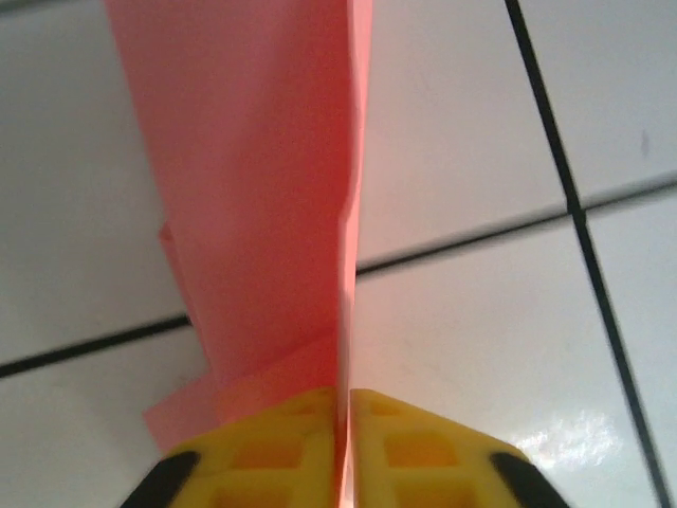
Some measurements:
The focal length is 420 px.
Measured from the camera, the spot at [102, 132] is 118 millimeters away.
Measured from the camera, the spot at [22, 358] is 115 millimeters away.
The direct distance between the spot at [102, 132] and the spot at [637, 242] works out to 155 millimeters.
In camera coordinates, the spot at [637, 242] has a depth of 117 millimeters.
